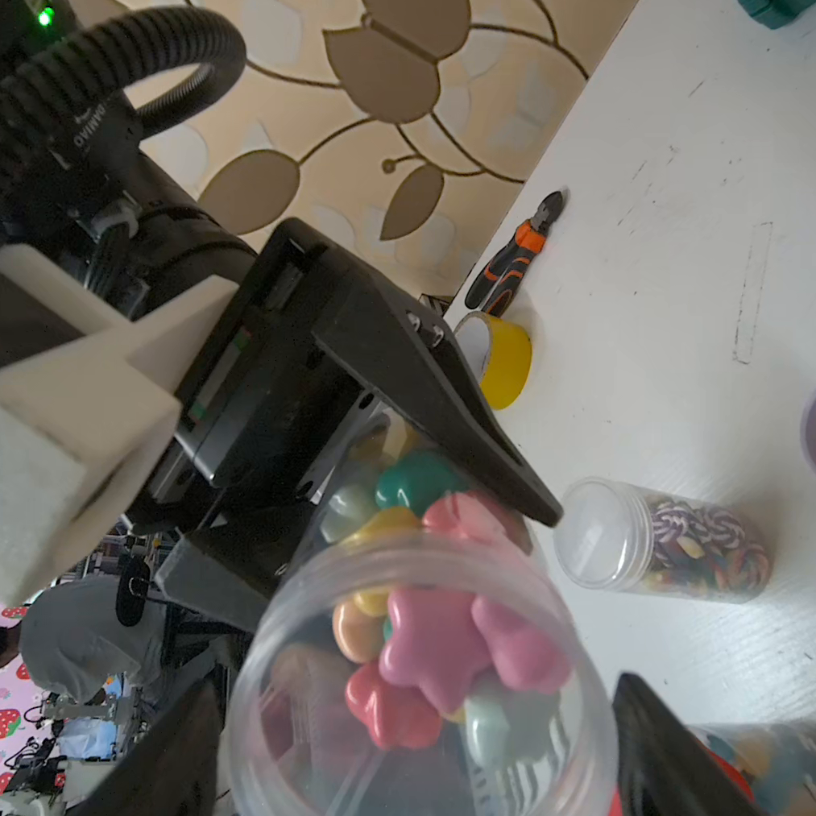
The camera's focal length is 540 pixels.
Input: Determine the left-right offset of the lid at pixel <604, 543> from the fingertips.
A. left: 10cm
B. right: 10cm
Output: B.
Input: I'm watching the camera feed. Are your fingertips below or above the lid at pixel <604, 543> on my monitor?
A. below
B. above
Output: A.
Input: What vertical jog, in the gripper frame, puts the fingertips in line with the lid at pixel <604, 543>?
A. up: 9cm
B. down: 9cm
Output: B.
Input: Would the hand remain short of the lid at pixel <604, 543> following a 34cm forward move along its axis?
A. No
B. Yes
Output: A.
